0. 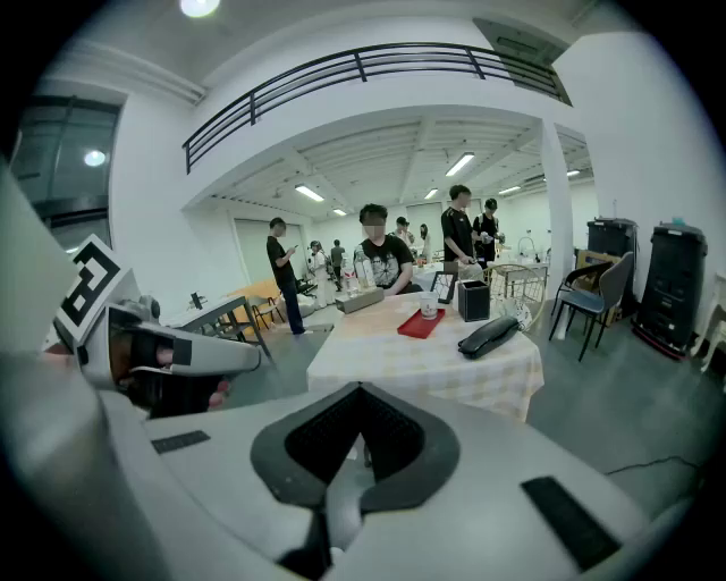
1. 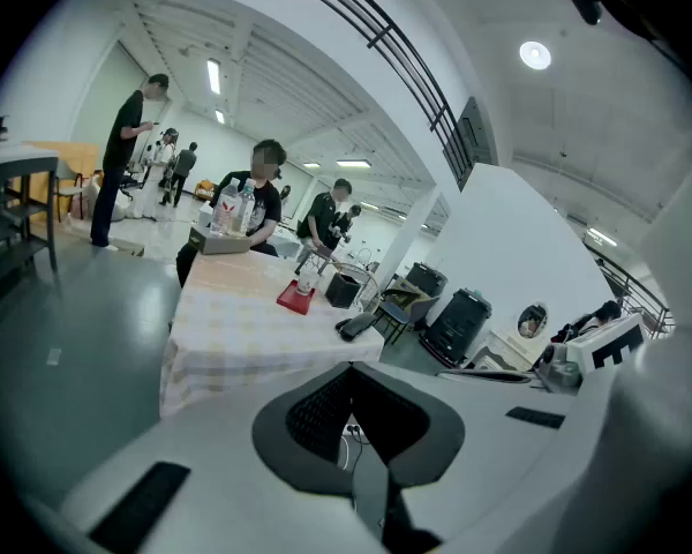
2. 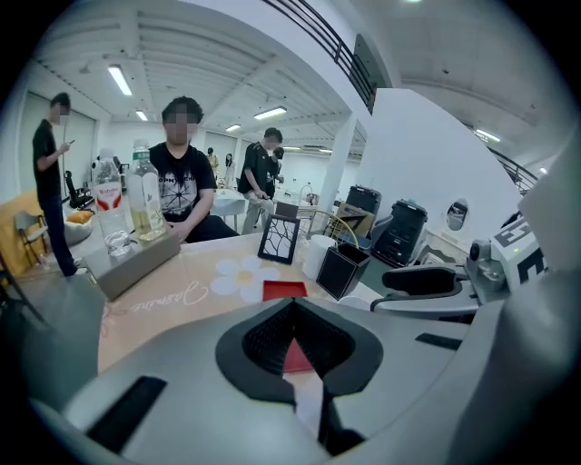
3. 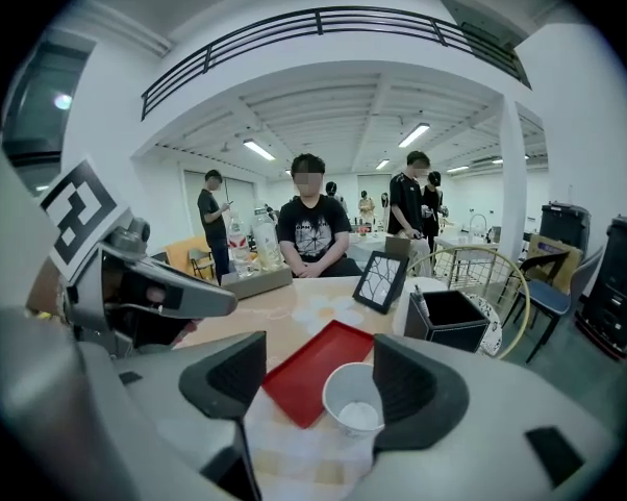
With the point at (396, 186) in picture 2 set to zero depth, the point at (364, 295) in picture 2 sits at -185 cm.
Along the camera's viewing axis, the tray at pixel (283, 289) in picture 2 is 31 cm out.
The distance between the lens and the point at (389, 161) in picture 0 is 280 cm.
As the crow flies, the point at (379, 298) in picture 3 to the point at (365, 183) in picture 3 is 514 cm.
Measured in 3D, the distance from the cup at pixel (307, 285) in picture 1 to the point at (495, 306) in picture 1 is 292 cm.
